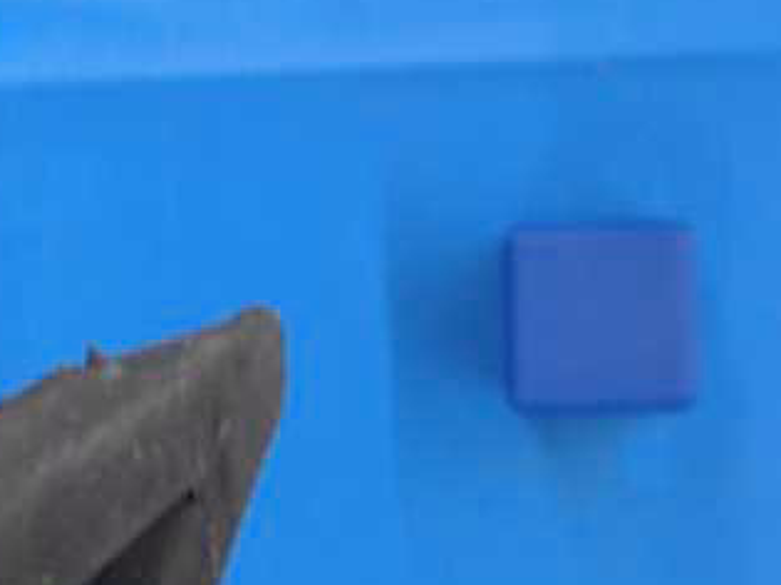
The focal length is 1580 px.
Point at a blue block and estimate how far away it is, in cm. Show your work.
Location: (601, 318)
Endpoints: (504, 317), (695, 317)
Size in pixels = 695 - 504 = 191 px
Actual size ≈ 4.1 cm
Depth = focal length × actual size / size in pixels = 1580 × 4.1 / 191 = 33.9 cm
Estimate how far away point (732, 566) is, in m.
0.376
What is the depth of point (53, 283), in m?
0.375
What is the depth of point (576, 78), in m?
0.375
